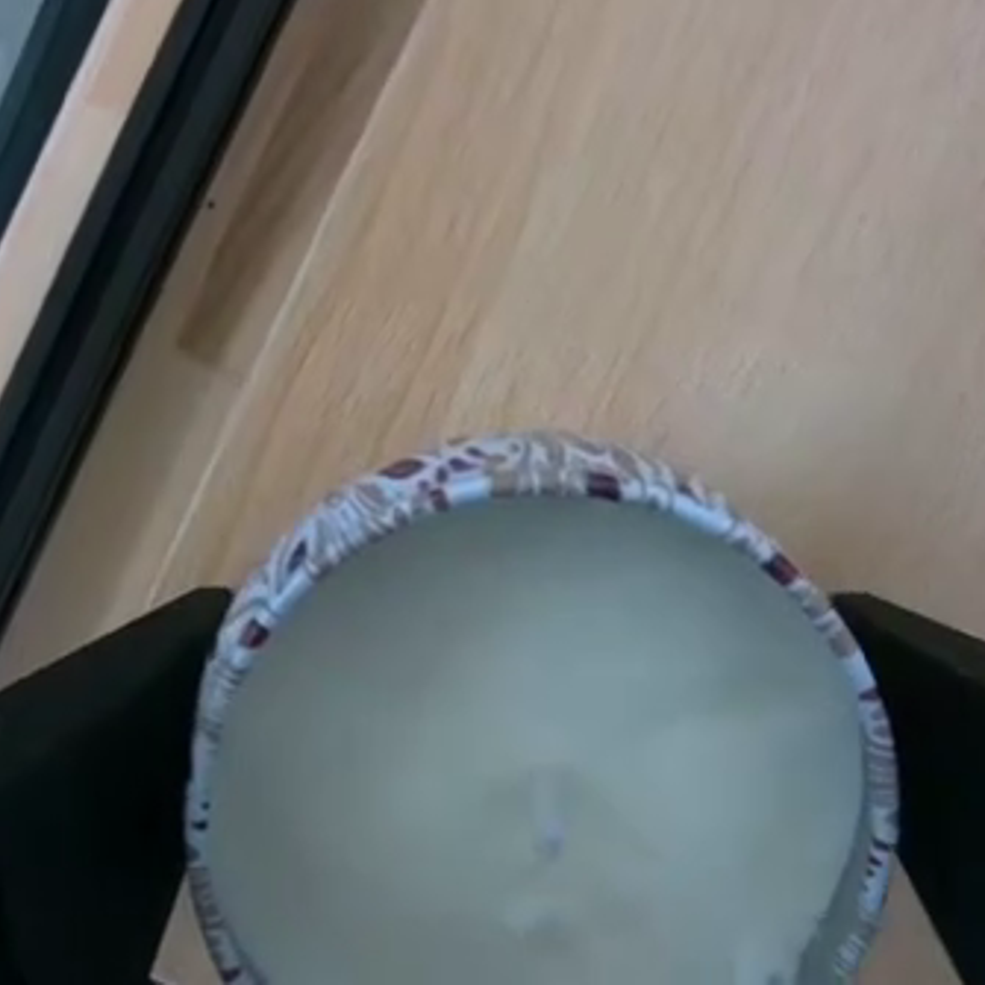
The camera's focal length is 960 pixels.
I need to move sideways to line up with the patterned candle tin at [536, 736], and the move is 3 mm left.
